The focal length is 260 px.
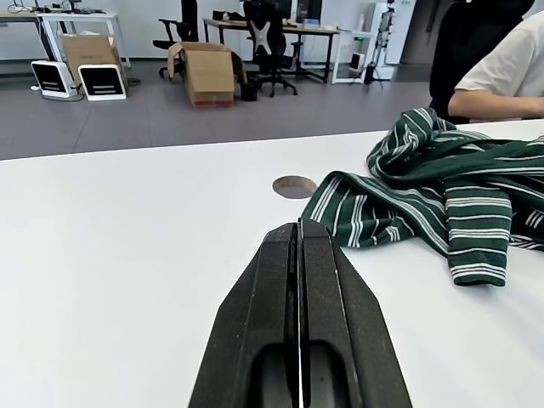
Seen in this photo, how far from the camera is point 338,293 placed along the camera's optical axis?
61mm

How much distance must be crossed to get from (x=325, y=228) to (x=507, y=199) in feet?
0.831

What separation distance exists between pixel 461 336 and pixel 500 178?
16.7 centimetres

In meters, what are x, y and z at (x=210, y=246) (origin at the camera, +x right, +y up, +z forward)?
(-0.064, -0.027, 0.236)

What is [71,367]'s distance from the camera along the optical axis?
15.3 cm

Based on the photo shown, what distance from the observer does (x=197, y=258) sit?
0.225 metres

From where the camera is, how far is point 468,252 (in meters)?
0.224

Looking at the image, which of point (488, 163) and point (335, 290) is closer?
point (335, 290)

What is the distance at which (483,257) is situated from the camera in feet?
0.708

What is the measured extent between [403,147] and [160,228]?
29.2 centimetres

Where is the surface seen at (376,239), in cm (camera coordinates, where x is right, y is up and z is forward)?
(9.2, -2.0, 24.5)

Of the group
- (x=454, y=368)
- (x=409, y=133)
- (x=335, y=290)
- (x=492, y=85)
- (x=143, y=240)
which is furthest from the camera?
(x=492, y=85)

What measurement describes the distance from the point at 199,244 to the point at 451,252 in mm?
230

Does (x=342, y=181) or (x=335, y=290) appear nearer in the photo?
(x=335, y=290)

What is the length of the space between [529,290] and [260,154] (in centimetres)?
33.0

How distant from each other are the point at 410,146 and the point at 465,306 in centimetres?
19.2

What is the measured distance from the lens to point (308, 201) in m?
0.299

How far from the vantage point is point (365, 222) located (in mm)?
249

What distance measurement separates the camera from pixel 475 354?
0.173m

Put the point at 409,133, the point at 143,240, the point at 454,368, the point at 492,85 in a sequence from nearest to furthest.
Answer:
the point at 454,368, the point at 143,240, the point at 409,133, the point at 492,85

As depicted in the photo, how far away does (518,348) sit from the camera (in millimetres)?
178

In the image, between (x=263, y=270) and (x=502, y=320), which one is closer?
(x=263, y=270)

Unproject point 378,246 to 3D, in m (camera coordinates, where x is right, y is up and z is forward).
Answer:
(0.094, -0.027, 0.247)
